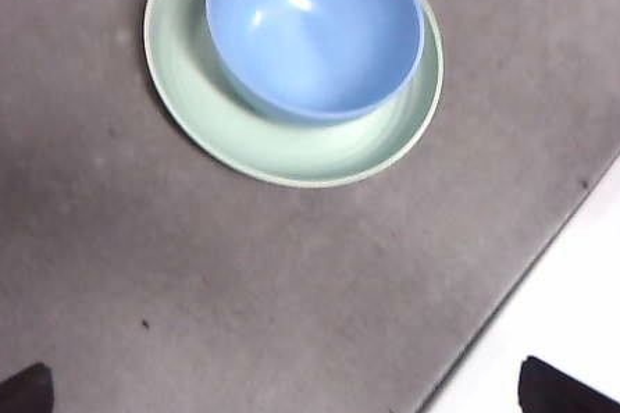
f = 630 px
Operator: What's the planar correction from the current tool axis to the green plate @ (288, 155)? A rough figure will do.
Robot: You'd move 1mm left and 30mm down.
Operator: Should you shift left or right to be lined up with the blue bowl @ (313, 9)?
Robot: right
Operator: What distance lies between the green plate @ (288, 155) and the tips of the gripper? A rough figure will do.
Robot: Approximately 301mm.
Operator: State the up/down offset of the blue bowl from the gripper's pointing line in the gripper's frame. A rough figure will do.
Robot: You need 58mm up.
